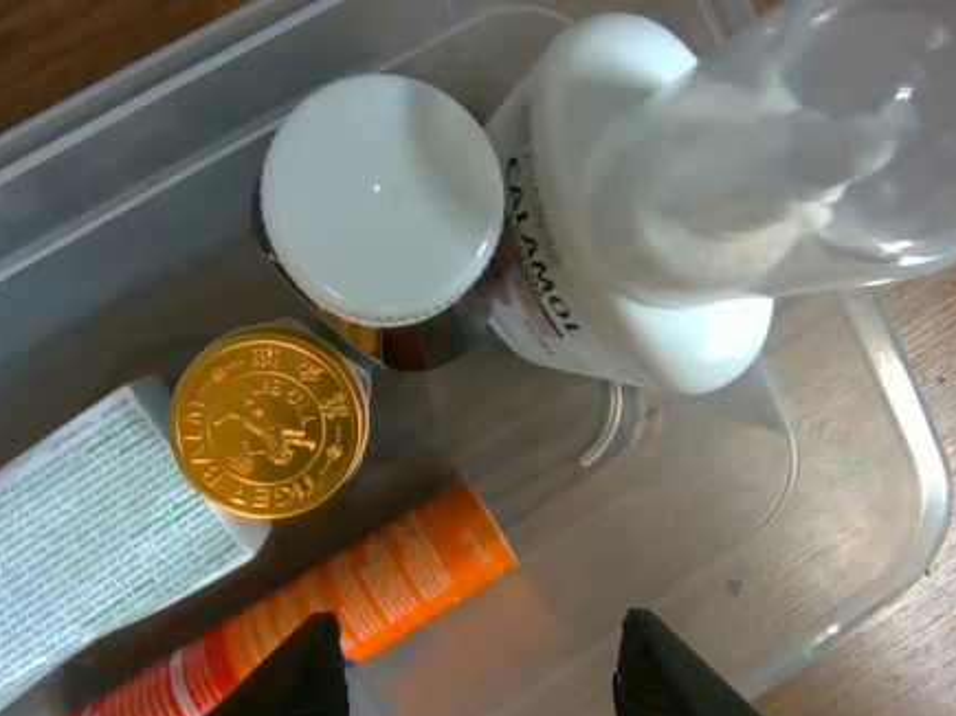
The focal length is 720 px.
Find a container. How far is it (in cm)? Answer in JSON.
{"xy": [38, 277], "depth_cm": 18.6}
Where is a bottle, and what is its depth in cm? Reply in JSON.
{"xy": [796, 165], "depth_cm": 7.1}
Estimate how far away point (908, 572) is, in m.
0.243
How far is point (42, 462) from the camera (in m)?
0.160
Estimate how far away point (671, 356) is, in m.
0.113
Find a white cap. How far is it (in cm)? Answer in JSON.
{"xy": [381, 174], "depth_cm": 8.4}
